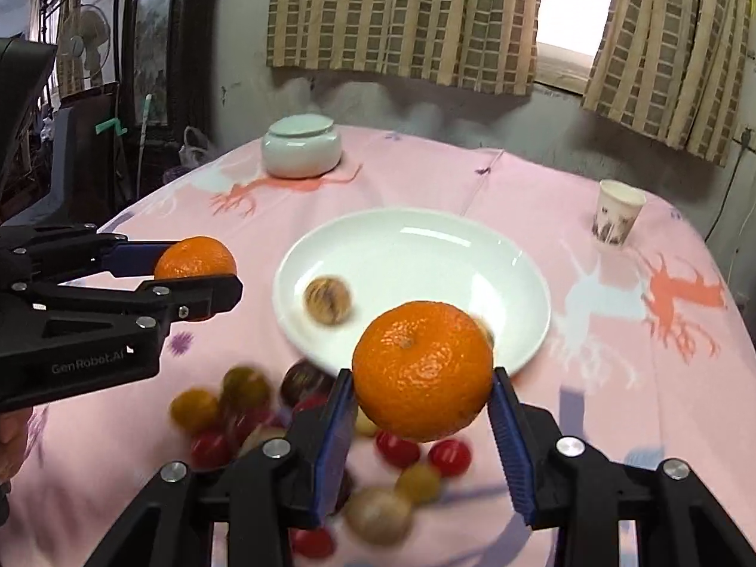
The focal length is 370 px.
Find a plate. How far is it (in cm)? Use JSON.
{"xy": [412, 259], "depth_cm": 40.1}
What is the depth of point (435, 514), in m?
0.20
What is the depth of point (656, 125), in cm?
75.6
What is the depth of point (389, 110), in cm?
114.1
